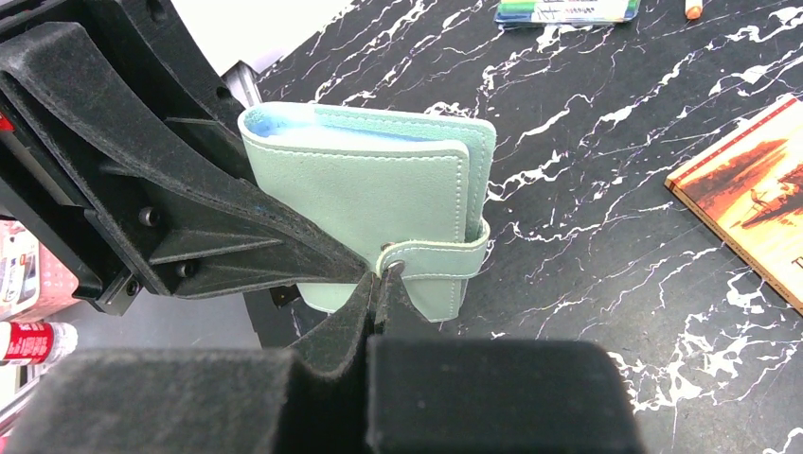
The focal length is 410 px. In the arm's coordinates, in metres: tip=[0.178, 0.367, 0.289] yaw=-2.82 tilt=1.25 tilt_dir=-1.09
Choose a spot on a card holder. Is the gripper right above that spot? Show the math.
Card holder: pixel (377, 172)
Where the gripper would land: (515, 338)
Offset right in the picture ≈ 0.016 m (as if seen from straight overhead; perspective puts the point's pixel left of the landing spot)
Offset up in the picture ≈ 0.024 m
Picture right, in the arm's axes = (cos(yaw), sin(yaw)) = (cos(-2.82), sin(-2.82)) = (-0.949, -0.316)
Picture up, in the arm's axes = (-sin(yaw), cos(yaw)) = (0.316, -0.949)
Move = offset right · picture right + offset up · picture up = 0.016 · (-0.949, -0.316) + 0.024 · (0.316, -0.949) = (-0.008, -0.028) m
New position = tip + move = (0.178, 0.367) + (-0.008, -0.028) = (0.170, 0.339) m
Distance to move = √((-0.008)² + (-0.028)²) = 0.029 m
Lined up (within 0.02 m)? 0.029 ≥ 0.02, so no
